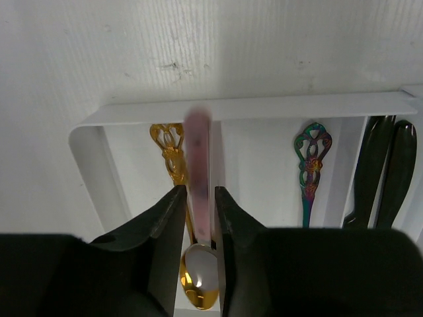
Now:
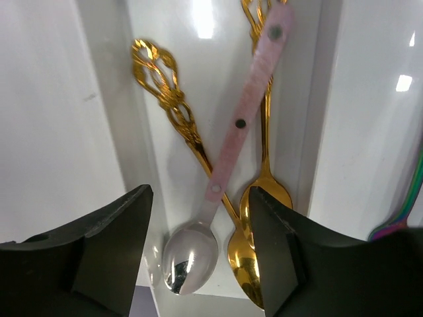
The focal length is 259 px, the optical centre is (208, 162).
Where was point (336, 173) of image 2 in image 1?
hidden
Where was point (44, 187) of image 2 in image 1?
hidden
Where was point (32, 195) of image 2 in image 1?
hidden
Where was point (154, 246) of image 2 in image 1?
hidden
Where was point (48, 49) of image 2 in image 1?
[55, 156]
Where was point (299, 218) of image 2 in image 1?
on the gripper
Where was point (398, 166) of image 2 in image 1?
[291, 223]
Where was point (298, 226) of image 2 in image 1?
on the gripper
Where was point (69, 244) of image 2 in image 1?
on the gripper
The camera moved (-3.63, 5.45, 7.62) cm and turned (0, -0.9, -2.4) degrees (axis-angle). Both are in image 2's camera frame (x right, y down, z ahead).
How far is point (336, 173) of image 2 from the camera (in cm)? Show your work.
In image 1: hidden, so can't triangulate
Estimated depth: about 15.7 cm
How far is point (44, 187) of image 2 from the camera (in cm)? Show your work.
In image 1: hidden, so can't triangulate
Estimated depth: about 20.4 cm
